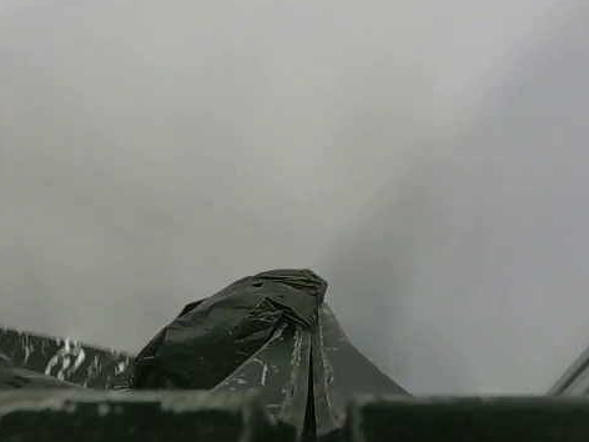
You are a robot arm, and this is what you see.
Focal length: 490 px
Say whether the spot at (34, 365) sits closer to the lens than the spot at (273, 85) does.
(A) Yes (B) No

B

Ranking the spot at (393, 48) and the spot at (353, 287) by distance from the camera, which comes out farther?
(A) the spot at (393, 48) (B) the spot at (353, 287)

B

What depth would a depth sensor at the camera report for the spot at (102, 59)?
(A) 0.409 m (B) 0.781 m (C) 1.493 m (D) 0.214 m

A

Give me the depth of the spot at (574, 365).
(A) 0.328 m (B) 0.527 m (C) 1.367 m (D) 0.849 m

B

